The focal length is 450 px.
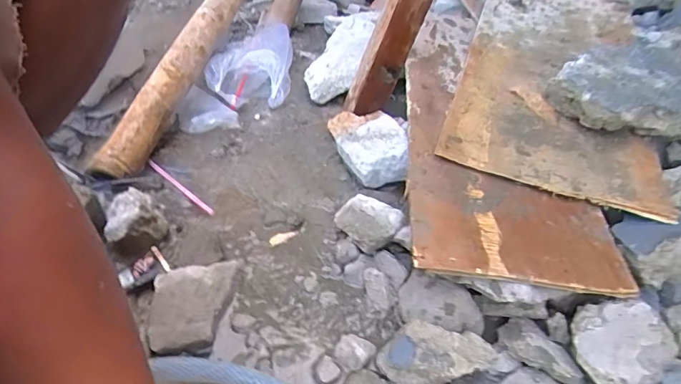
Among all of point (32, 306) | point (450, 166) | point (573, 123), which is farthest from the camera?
point (573, 123)

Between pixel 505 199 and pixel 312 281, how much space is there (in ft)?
0.852

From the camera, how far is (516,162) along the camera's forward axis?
0.607m

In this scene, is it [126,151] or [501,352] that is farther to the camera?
[126,151]

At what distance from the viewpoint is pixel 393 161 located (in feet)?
2.209

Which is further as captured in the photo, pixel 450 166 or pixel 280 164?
pixel 280 164

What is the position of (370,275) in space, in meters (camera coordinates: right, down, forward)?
(0.036, 0.101, 0.551)

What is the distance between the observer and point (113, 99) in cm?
87.2

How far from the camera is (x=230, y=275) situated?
535 millimetres

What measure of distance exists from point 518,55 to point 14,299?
84.1 cm

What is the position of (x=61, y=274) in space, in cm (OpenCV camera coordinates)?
(-13.9, 4.1, 22.5)

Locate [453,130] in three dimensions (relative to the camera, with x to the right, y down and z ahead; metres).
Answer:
(0.161, -0.087, 0.644)

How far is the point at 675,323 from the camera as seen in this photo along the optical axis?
0.505m

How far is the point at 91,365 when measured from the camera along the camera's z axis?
0.230 meters

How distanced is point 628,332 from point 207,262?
1.525ft

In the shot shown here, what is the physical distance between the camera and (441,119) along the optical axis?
68.8cm

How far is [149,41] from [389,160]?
69.1 centimetres

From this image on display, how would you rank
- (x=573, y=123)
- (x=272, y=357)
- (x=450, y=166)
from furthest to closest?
(x=573, y=123)
(x=450, y=166)
(x=272, y=357)

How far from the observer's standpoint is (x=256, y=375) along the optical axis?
42.3 centimetres

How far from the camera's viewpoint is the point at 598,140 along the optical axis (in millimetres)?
670

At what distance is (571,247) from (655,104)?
0.326 meters

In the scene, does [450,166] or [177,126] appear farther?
[177,126]

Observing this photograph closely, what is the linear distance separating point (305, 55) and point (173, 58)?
316 millimetres
